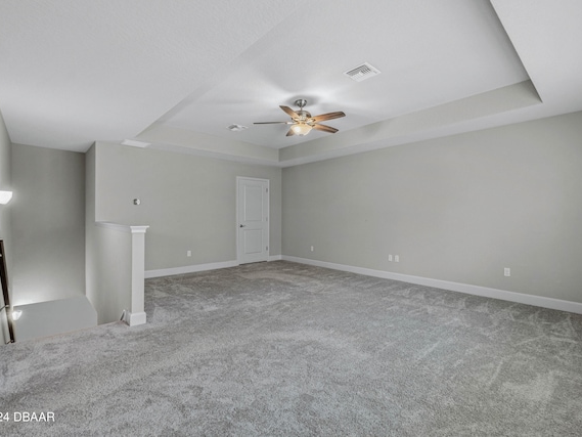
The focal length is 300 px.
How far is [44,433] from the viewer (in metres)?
1.68

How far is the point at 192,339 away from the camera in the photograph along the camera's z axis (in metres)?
2.90

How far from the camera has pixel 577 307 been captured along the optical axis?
3.59 meters

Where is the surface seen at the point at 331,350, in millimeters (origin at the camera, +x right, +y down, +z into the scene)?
(359, 1149, 2643)

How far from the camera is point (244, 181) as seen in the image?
707 cm

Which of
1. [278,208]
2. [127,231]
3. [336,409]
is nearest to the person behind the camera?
[336,409]

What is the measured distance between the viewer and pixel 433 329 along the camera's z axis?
3.11m

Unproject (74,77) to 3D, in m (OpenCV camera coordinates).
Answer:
(-1.91, -1.24, 2.75)

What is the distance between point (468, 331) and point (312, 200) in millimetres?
4443

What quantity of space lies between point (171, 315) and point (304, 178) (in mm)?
4507

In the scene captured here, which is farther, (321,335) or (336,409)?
(321,335)

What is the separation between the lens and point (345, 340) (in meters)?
2.86

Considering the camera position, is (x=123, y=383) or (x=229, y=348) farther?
(x=229, y=348)

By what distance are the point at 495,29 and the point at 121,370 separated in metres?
3.96

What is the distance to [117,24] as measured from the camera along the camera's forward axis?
1.98 m

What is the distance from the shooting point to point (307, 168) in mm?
7113

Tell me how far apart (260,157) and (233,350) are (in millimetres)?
4571

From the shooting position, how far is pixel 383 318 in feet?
11.3

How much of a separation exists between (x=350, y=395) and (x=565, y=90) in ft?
11.9

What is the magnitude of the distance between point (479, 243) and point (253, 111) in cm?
384

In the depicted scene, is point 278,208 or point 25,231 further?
point 278,208

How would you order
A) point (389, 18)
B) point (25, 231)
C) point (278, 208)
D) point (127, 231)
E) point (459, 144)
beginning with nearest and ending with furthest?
point (389, 18) < point (127, 231) < point (459, 144) < point (25, 231) < point (278, 208)

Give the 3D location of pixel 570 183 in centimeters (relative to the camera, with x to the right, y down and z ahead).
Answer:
(345, -43, 366)
